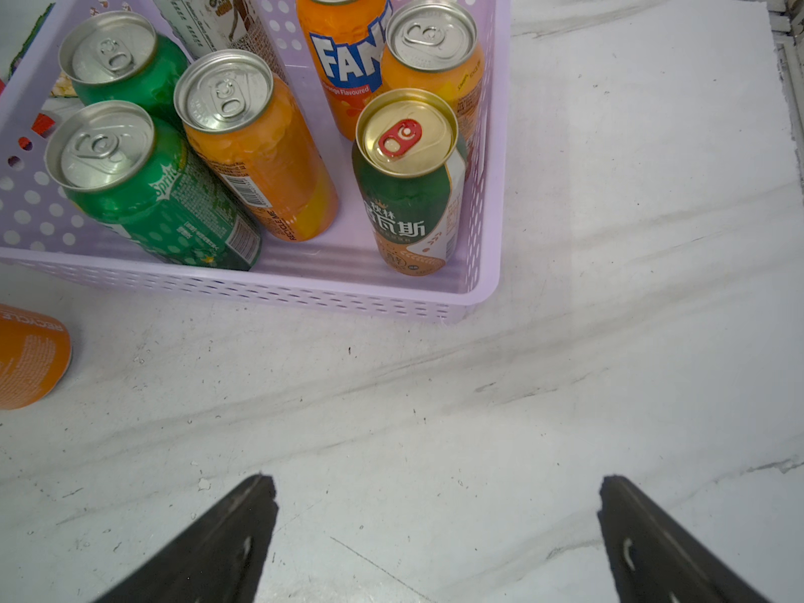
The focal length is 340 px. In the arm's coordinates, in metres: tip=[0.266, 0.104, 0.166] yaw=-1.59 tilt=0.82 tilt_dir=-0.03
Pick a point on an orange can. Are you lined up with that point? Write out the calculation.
Orange can: at (344, 26)
Where the gripper would land if lowered vertically: (437, 460)
Error right in the picture ~ -0.062 m
Error up in the picture ~ 0.242 m
Picture right, in the arm's axes = (cos(yaw), sin(yaw)) = (cos(-1.59), sin(-1.59)) = (-0.019, -1.000)
Picture up, in the arm's axes = (-sin(yaw), cos(yaw)) = (1.000, -0.019)
Move = error right * picture right + error up * picture up = -0.062 * (-0.019, -1.000) + 0.242 * (1.000, -0.019) = (0.243, 0.057) m
Goal = tip + move = (0.266, 0.104) + (0.243, 0.057) = (0.509, 0.161) m
Distance to move = sqrt(0.243**2 + 0.057**2) = 0.250 m
Lined up (within 0.02 m)? 0.250 >= 0.02, so no
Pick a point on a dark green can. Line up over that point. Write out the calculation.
Dark green can: at (130, 172)
Where the gripper would land if lowered vertically: (437, 460)
Error right in the picture ~ -0.159 m
Error up in the picture ~ 0.130 m
Picture right, in the arm's axes = (cos(yaw), sin(yaw)) = (cos(-1.59), sin(-1.59)) = (-0.019, -1.000)
Picture up, in the arm's axes = (-sin(yaw), cos(yaw)) = (1.000, -0.019)
Move = error right * picture right + error up * picture up = -0.159 * (-0.019, -1.000) + 0.130 * (1.000, -0.019) = (0.133, 0.157) m
Goal = tip + move = (0.266, 0.104) + (0.133, 0.157) = (0.399, 0.261) m
Distance to move = sqrt(0.133**2 + 0.157**2) = 0.206 m
Lined up before moving (within 0.02 m)? 0.206 >= 0.02, so no
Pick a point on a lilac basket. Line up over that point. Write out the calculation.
Lilac basket: at (106, 265)
Where the gripper would land if lowered vertically: (437, 460)
Error right in the picture ~ -0.192 m
Error up in the picture ~ 0.099 m
Picture right, in the arm's axes = (cos(yaw), sin(yaw)) = (cos(-1.59), sin(-1.59)) = (-0.019, -1.000)
Picture up, in the arm's axes = (-sin(yaw), cos(yaw)) = (1.000, -0.019)
Move = error right * picture right + error up * picture up = -0.192 * (-0.019, -1.000) + 0.099 * (1.000, -0.019) = (0.103, 0.190) m
Goal = tip + move = (0.266, 0.104) + (0.103, 0.190) = (0.369, 0.294) m
Distance to move = sqrt(0.103**2 + 0.190**2) = 0.216 m
Lined up before moving (within 0.02 m)? 0.216 >= 0.02, so no
